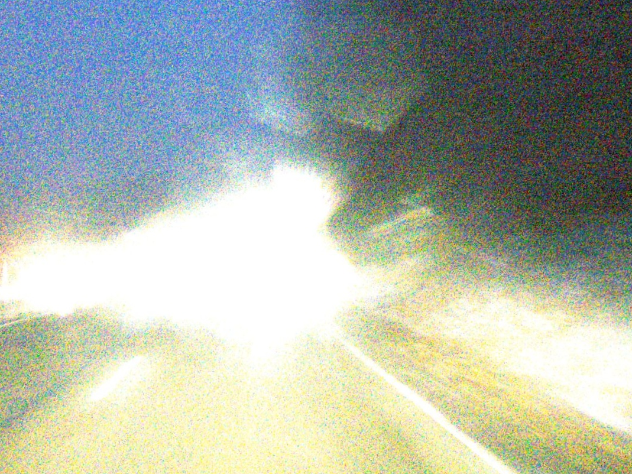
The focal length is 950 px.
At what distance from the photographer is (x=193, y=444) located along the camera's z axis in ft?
25.6

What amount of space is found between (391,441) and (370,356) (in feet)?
21.8

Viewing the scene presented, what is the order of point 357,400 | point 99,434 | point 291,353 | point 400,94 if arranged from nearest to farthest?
point 99,434, point 357,400, point 291,353, point 400,94

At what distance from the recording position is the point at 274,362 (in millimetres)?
14030

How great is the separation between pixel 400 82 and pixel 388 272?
7.04 m

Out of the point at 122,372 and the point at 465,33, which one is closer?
the point at 122,372

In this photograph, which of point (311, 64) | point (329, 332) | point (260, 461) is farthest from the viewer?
point (311, 64)

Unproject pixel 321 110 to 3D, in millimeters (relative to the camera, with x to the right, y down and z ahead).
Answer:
(285, -5769, 45870)

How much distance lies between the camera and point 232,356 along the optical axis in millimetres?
14993

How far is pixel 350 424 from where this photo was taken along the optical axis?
9.02 meters

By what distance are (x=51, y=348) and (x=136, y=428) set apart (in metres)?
7.85

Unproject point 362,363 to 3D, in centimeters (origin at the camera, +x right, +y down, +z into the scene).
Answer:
(67, 174, 1380)

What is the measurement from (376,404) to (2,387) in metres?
4.39

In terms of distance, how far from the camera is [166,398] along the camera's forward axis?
10.4 metres

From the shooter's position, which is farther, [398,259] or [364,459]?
[398,259]

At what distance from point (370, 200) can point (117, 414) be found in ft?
124

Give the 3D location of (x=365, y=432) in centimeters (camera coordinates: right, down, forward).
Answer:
(45, 169, 864)

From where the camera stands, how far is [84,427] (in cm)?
847

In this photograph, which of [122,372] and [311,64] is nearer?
[122,372]

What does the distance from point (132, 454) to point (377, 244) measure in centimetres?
3747

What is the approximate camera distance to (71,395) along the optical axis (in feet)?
33.6

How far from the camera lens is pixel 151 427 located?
866 cm

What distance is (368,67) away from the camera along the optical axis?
40.1 meters
